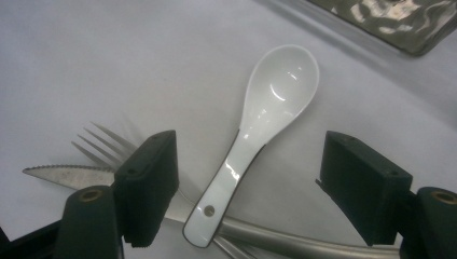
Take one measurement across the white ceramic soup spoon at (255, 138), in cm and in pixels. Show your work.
Actual size ≈ 13.4 cm
Edge pixels: (202, 246), (301, 47)
Apparent size = √((301 − 202)² + (246 − 47)²) = 222 px
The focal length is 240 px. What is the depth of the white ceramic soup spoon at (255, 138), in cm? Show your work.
Distance from the camera = focal length × actual size ÷ apparent size = 240 × 13.4 ÷ 222 = 14.5 cm
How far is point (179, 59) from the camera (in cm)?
17.9
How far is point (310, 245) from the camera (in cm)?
12.7
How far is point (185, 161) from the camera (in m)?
0.155
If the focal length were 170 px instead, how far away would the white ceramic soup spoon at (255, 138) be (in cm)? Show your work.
Distance from the camera = focal length × actual size ÷ apparent size = 170 × 13.4 ÷ 222 = 10.3 cm
